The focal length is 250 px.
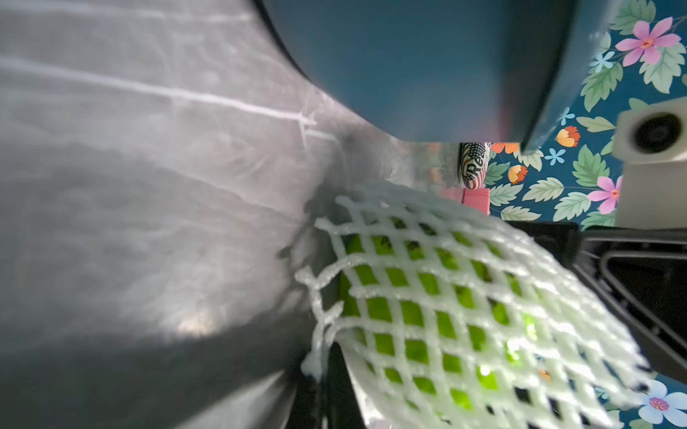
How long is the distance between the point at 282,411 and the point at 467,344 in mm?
61

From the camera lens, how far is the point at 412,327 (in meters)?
0.081

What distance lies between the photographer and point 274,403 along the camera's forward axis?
0.252ft

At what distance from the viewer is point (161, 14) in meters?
0.041

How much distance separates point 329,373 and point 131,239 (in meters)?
0.063

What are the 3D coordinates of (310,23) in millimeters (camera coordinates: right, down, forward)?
(-8, -43, 60)

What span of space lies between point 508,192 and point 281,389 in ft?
2.301

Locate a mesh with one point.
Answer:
(390, 292)

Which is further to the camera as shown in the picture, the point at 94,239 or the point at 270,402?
the point at 270,402

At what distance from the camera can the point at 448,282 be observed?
0.083 metres

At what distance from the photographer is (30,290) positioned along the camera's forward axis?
0.106ft

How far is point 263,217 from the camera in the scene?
0.064 meters

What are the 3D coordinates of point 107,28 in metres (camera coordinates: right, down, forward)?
(-0.036, -0.027, 0.036)

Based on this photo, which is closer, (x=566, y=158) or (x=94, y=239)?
(x=94, y=239)

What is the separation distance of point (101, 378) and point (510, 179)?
741 mm

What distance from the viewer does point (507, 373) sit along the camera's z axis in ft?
0.256

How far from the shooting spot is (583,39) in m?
0.053
